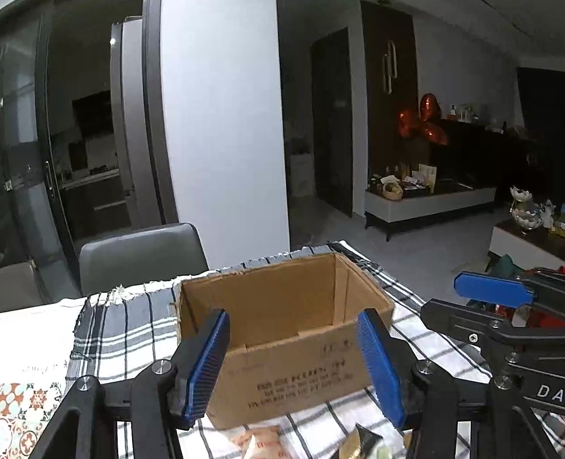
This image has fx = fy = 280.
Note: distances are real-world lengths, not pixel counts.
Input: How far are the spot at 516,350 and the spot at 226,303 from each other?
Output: 0.35m.
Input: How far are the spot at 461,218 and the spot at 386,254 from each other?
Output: 1.45m.
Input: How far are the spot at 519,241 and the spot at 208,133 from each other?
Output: 2.06m.
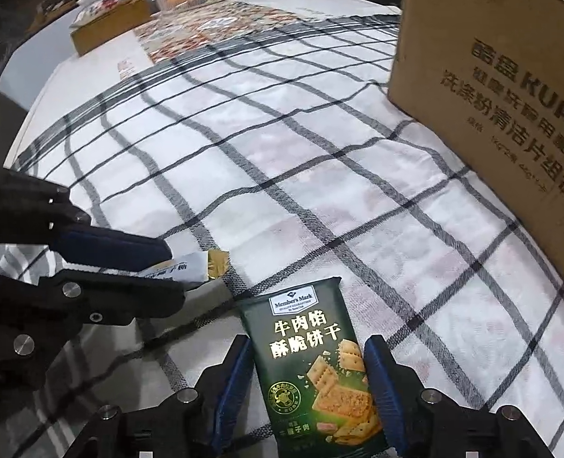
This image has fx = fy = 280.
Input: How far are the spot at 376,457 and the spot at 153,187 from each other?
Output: 0.21m.
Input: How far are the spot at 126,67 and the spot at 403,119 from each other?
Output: 0.44m.
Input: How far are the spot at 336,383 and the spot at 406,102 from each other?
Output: 0.22m.
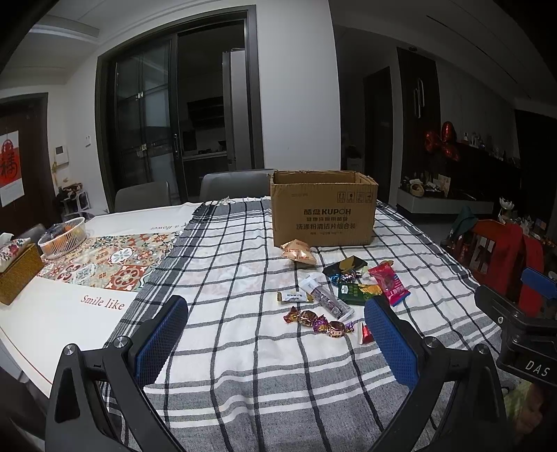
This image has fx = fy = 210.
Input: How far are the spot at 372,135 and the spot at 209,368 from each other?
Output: 3.70m.
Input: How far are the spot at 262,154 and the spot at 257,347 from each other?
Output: 1.49m.
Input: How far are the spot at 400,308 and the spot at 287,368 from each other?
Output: 0.21m.
